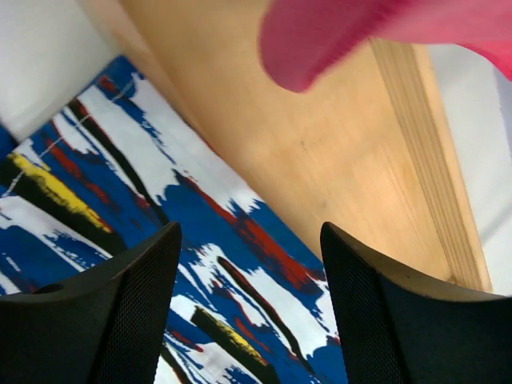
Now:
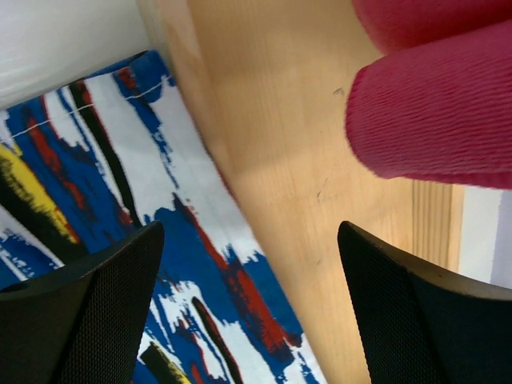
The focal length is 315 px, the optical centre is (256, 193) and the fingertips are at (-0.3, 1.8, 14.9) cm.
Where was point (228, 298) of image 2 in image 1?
[245, 247]
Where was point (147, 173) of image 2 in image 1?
[148, 158]
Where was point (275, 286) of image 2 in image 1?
[283, 228]
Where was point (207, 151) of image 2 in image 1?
[188, 124]
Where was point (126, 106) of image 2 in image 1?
[114, 107]
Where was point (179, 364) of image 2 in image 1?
[225, 320]
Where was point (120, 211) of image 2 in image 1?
[137, 198]
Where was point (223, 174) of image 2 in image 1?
[206, 139]
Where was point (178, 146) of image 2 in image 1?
[163, 127]
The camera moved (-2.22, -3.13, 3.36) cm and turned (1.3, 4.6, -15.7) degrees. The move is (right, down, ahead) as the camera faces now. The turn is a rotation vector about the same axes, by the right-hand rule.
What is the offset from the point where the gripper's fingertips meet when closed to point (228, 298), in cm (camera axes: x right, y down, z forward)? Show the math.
In image 1: (245, 247)
Lens distortion: small
Corrected for the turn = (245, 247) rotated by (-1.3, -4.6, 15.7) degrees = (204, 246)
Shift in y = 246 - 298 = -52 px
Pixels from centre = 246 - 193 = 53 px
Depth = (focal length * move down - pixels from centre * move ahead) / shift = (315 * (-3.13) - 53 * 3.36) / (-52) = (-985.95 - 178.08) / (-52) = -1164.03 / (-52) = 22.4 cm
Right of the camera = (x - centre x) * depth / focal length = (228 - 256) * 22.4 / 315 = -2.0 cm
Down from the camera = (y - centre y) * depth / focal length = (298 - 193) * 22.4 / 315 = 7.5 cm
Offset = (right, down, depth) - fingertips = (-2.0, 7.5, 22.4) - (-0.3, 1.8, 14.9) = (-1.7, 5.7, 7.5) cm
Is that point where the fingertips would close? no
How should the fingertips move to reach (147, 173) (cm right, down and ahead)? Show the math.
In image 1: (148, 158)
Lens distortion: small
Corrected for the turn = (148, 158) rotated by (-1.3, -4.6, 15.7) degrees = (133, 132)
Shift in y = 132 - 173 = -41 px
Pixels from centre = 132 - 193 = -61 px
Depth = (focal length * move down - pixels from centre * move ahead) / shift = (315 * (-3.13) - (-61) * 3.36) / (-41) = (-985.95 - (-204.96)) / (-41) = -780.99 / (-41) = 19.0 cm
Right of the camera = (x - centre x) * depth / focal length = (147 - 256) * 19.0 / 315 = -6.6 cm
Down from the camera = (y - centre y) * depth / focal length = (173 - 193) * 19.0 / 315 = -1.2 cm
Offset = (right, down, depth) - fingertips = (-6.6, -1.2, 19.0) - (-0.3, 1.8, 14.9) = (-6.3, -3.0, 4.1) cm
Is that point where the fingertips would close? no
